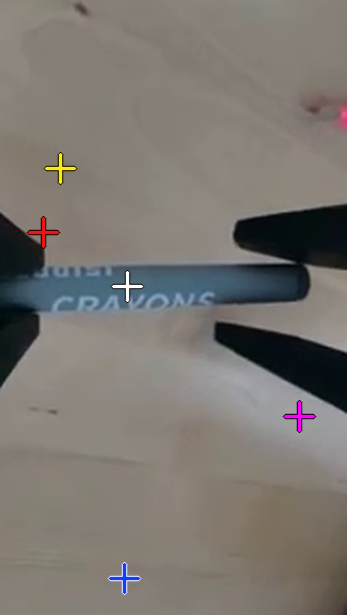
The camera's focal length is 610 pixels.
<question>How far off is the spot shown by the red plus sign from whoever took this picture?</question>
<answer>19.3 centimetres</answer>
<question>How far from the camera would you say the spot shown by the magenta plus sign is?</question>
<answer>29.0 centimetres</answer>
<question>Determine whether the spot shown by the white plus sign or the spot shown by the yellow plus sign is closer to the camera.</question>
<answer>the spot shown by the white plus sign</answer>
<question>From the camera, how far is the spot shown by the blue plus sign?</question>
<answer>26.1 centimetres</answer>
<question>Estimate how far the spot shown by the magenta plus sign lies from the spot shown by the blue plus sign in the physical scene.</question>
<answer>10.4 centimetres</answer>
